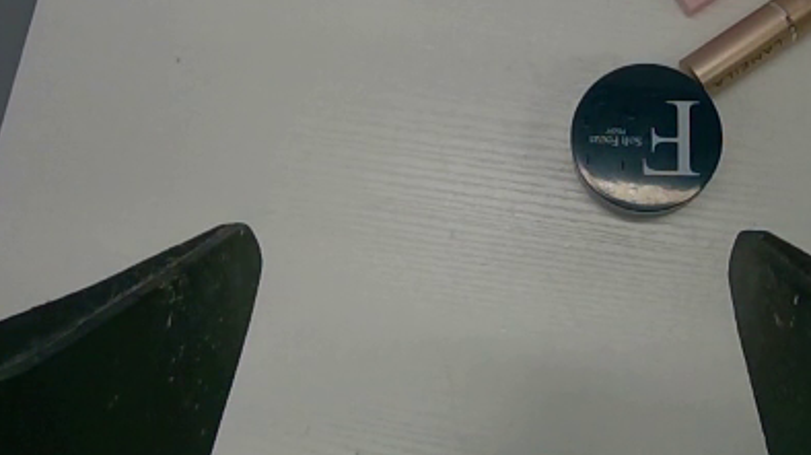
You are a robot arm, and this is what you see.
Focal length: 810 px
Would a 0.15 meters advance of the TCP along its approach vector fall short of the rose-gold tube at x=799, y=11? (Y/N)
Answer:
Y
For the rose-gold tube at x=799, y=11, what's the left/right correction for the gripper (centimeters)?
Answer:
12.5 centimeters right
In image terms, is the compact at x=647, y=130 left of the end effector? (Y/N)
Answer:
N
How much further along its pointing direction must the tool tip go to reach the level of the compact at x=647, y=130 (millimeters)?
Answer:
138 millimeters
